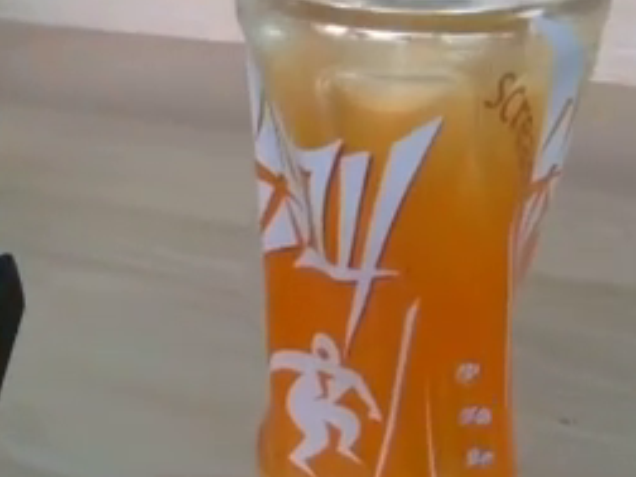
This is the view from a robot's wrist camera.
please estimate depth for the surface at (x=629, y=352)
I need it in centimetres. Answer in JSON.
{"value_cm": 31.8}
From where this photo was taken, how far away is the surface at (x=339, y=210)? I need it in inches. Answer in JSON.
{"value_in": 6.3}
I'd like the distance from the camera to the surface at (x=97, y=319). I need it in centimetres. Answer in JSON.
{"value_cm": 33.9}
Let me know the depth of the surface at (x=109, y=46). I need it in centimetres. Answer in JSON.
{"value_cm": 60.0}
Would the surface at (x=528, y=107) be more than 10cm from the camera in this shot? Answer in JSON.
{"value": true}
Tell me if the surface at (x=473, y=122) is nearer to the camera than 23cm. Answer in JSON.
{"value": true}
